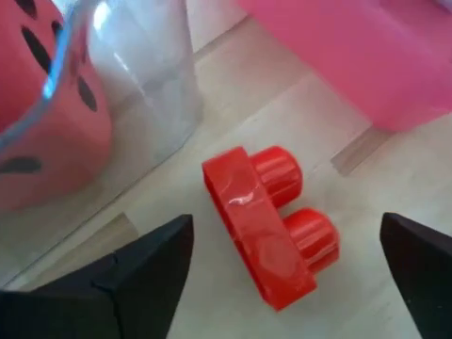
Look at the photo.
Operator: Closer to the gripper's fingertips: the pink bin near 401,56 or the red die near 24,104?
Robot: pink bin
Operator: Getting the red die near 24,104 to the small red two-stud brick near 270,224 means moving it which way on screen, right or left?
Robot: right
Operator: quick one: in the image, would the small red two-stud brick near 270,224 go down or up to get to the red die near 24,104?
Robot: up
